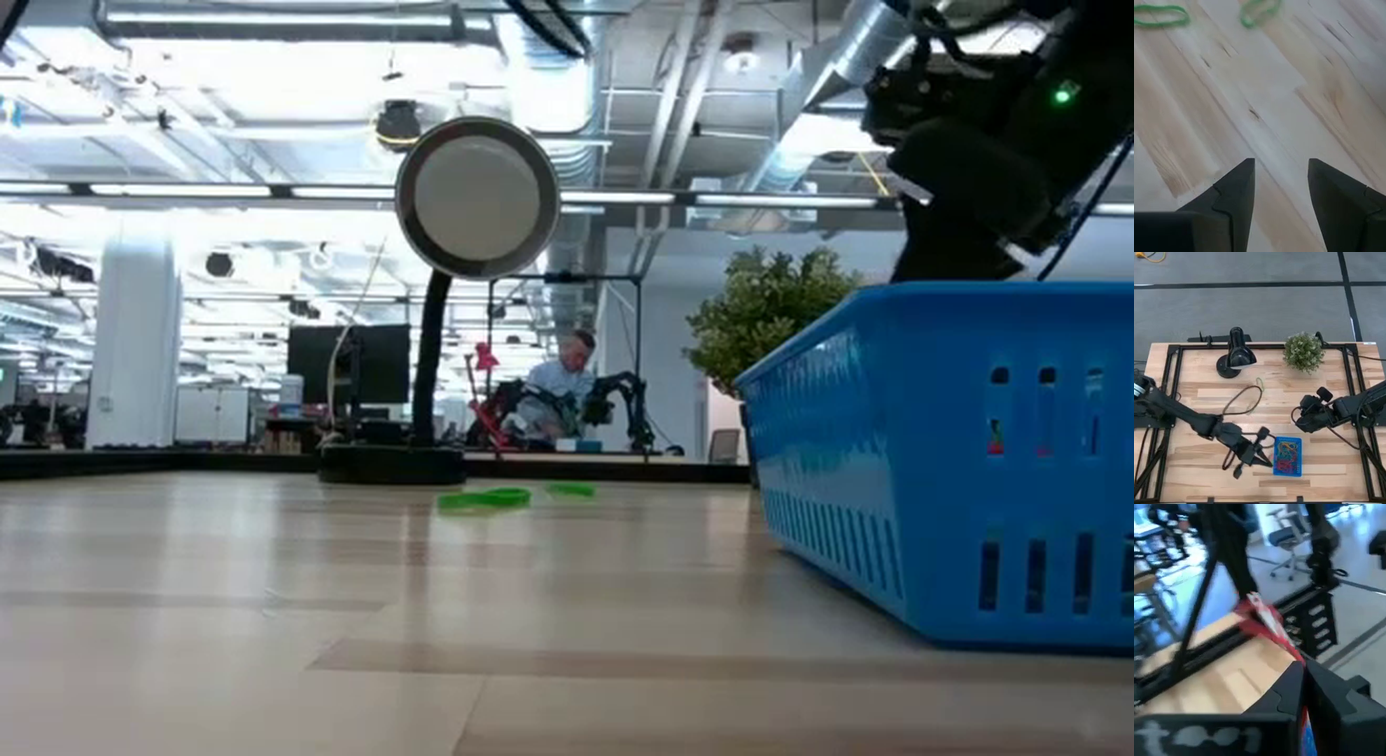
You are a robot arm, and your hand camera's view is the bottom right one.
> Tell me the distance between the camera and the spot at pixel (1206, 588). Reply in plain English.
Relative to the camera, the spot at pixel (1206, 588) sits at a depth of 0.47 m.
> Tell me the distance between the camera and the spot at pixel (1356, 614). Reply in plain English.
The distance from the camera to the spot at pixel (1356, 614) is 1.91 m.
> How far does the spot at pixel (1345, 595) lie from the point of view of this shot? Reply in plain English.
By my estimate, the spot at pixel (1345, 595) is 2.25 m from the camera.
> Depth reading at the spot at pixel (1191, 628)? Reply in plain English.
From where the picture was taken, the spot at pixel (1191, 628) is about 0.49 m away.
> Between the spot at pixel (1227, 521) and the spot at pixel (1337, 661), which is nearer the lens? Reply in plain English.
In the depth comparison of the spot at pixel (1337, 661) and the spot at pixel (1227, 521), the closer one is the spot at pixel (1227, 521).
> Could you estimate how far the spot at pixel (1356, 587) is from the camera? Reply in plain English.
The depth of the spot at pixel (1356, 587) is 2.31 m.
